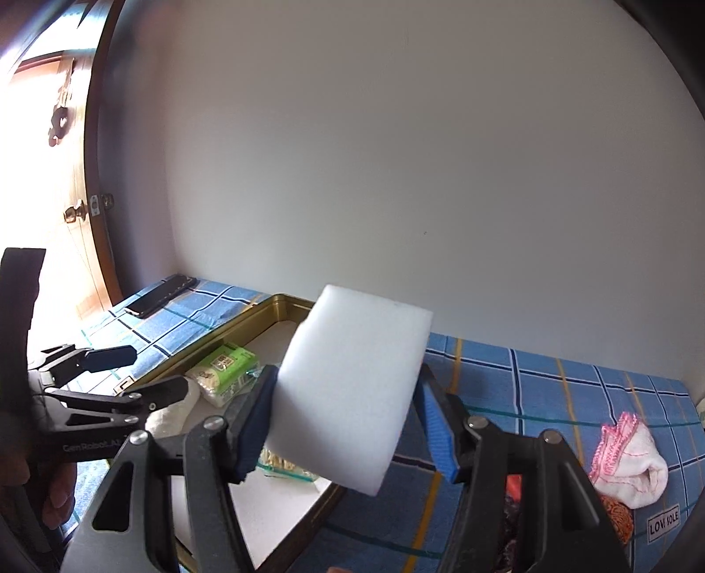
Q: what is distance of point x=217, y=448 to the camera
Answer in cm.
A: 6 cm
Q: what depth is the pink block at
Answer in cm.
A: I don't see the pink block anywhere in the frame.
